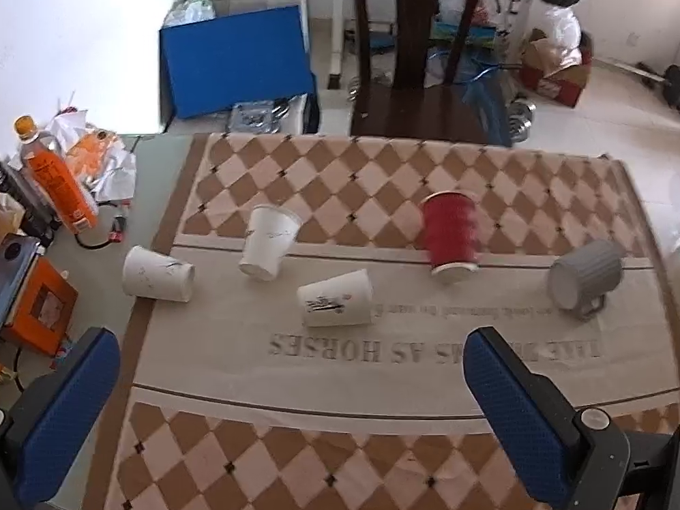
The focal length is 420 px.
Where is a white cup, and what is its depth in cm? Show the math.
Location: (151, 275)
Endpoints: (155, 298), (161, 254)
Span in the image = √((161 - 155)² + (298 - 254)²) = 44 px
Actual span ≈ 6.2 cm
Depth = focal length · actual span / span in the image = 420 · 6.2 / 44 = 59.2 cm
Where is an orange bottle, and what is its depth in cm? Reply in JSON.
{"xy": [41, 153], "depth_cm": 53.6}
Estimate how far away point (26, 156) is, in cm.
52.9
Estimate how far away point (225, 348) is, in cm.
54.4
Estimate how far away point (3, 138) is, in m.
0.599
